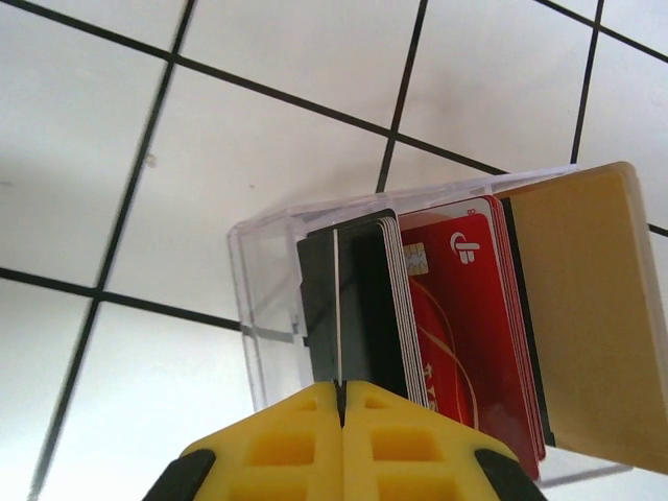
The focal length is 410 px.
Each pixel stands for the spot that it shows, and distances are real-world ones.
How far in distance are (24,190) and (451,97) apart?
187 mm

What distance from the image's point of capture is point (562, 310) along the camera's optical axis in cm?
13.6

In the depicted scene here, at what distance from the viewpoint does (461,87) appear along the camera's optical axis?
0.660ft

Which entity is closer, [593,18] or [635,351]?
[635,351]

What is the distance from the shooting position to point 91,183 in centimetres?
15.8

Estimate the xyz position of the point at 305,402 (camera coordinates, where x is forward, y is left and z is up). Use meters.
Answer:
(0.080, 0.006, -0.029)

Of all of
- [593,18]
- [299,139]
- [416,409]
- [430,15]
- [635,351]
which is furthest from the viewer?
[593,18]

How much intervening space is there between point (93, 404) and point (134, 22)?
151 millimetres

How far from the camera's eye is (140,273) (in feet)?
0.526

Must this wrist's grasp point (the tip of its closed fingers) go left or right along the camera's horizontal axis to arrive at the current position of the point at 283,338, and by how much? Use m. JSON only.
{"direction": "left", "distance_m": 0.023}

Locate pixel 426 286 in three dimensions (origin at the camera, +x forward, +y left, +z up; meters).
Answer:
(0.138, -0.031, -0.011)

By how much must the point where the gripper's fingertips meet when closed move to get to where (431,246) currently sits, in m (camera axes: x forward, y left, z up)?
(0.044, -0.030, 0.037)

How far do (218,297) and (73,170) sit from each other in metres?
0.074

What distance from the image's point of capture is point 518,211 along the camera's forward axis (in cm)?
14.4

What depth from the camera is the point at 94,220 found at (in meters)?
0.158

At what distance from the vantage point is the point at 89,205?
0.517 feet

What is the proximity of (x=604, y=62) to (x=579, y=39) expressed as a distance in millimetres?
19

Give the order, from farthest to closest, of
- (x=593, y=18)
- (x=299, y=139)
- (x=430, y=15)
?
(x=593, y=18), (x=430, y=15), (x=299, y=139)

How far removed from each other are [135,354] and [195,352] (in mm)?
22

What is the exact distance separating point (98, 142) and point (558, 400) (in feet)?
0.638

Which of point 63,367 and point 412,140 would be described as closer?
point 63,367

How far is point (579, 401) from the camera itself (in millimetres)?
135

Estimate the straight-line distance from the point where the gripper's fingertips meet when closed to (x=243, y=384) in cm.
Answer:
8.6

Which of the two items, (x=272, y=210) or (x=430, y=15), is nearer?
(x=272, y=210)

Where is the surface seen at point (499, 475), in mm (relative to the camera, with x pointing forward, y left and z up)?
(57, -23, -31)

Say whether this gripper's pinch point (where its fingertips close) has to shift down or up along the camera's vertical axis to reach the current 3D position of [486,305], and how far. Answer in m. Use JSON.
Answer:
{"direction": "up", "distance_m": 0.019}

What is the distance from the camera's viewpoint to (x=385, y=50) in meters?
0.192
